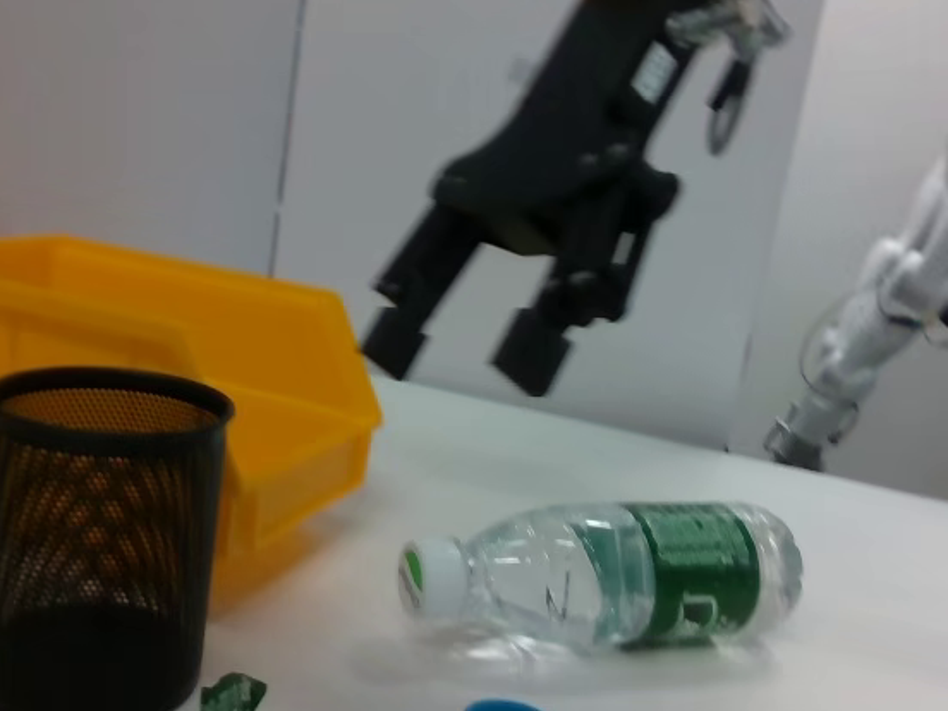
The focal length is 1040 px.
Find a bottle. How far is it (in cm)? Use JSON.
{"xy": [583, 576], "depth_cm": 41.3}
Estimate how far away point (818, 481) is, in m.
0.733
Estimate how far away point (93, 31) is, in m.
0.644
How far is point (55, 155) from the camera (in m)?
0.633
